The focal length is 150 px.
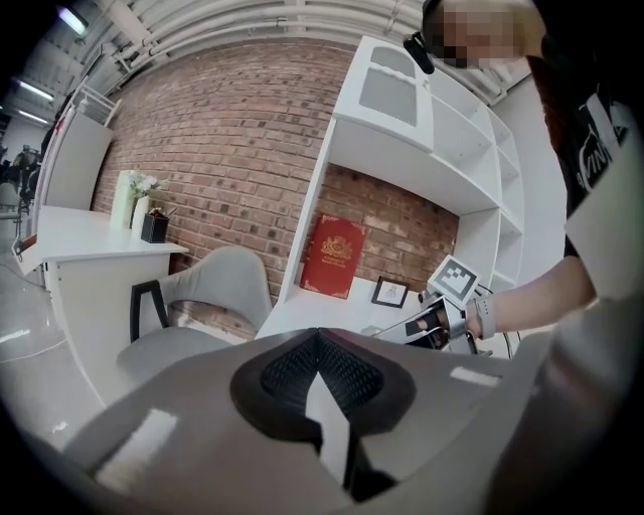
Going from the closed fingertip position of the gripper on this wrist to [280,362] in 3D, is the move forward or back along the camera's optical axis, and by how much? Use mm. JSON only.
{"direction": "back", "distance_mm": 44}

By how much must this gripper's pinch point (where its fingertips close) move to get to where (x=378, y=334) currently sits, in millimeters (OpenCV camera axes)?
(83, 69, 102)

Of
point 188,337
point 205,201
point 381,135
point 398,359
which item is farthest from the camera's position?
point 205,201

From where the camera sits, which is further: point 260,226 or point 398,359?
point 260,226

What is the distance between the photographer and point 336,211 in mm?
651

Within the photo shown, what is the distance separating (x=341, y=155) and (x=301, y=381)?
624 millimetres

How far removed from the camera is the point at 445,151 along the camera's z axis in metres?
0.569

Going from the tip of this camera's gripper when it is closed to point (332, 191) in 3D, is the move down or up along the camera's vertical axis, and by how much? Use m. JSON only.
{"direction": "up", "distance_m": 0.339}

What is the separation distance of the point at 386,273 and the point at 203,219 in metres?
0.920

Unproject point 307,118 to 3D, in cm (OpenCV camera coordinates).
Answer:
(-6.4, -69.5, 60.9)

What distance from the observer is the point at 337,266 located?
52.6 centimetres

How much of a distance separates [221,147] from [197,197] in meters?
0.288

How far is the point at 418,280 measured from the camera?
69.3 centimetres

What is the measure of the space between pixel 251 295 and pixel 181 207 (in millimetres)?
604

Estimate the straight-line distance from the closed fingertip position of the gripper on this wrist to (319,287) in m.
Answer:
0.419

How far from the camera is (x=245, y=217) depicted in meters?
0.635

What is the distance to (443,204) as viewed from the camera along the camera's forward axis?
0.579 m

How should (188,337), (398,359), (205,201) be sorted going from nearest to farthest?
1. (398,359)
2. (188,337)
3. (205,201)

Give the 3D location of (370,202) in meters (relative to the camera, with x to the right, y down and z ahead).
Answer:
(0.231, -0.243, 0.654)

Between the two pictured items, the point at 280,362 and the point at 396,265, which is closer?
the point at 280,362

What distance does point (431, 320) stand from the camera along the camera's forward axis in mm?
184

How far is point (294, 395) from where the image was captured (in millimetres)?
75

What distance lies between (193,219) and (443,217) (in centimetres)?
129.7

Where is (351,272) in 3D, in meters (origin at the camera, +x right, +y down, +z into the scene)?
(0.111, 0.058, 0.529)

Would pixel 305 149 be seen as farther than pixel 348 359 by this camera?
Yes

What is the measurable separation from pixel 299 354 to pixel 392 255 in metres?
0.697

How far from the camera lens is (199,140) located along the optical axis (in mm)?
589
